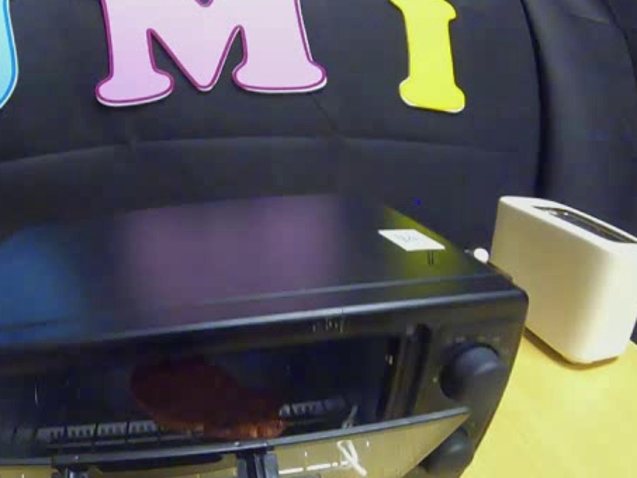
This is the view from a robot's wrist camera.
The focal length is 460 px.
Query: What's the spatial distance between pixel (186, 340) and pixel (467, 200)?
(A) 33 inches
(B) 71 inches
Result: (A) 33 inches
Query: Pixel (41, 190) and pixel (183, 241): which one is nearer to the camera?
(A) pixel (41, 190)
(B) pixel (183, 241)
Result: (B) pixel (183, 241)
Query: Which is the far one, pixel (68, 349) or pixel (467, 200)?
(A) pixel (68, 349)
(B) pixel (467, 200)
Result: (B) pixel (467, 200)
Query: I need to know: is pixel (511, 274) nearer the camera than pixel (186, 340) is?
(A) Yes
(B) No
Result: (B) No
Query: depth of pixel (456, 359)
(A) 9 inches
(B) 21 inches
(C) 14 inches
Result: (A) 9 inches
